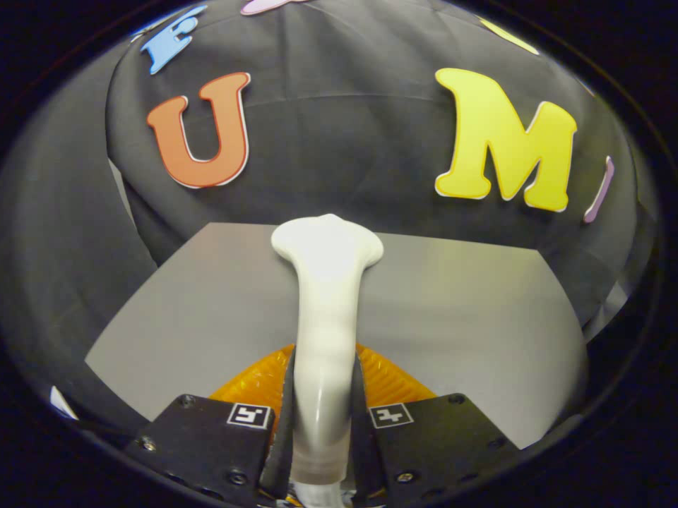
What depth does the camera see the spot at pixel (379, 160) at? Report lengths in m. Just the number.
0.370
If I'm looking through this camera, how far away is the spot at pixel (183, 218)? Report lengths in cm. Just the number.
48.3
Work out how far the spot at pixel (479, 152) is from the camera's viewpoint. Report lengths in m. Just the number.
0.307
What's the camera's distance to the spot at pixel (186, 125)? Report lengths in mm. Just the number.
321
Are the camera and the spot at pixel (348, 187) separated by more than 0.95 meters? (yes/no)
No
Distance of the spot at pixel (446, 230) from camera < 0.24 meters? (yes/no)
No
